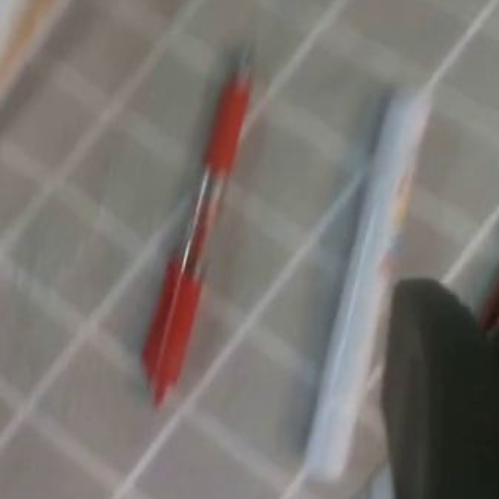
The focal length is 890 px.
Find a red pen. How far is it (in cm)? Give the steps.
Position in the image: (166, 345)
Opposite edges: (152, 394), (247, 46)
Span in the image = sqrt((247 - 152)^2 + (394 - 46)^2) = 361 px
True span: about 14.0 cm
Depth = focal length * true span / span in the image = 890 * 14.0 / 361 = 34.5 cm
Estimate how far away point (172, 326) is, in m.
0.33
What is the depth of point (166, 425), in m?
0.33
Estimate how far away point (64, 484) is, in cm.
33.1
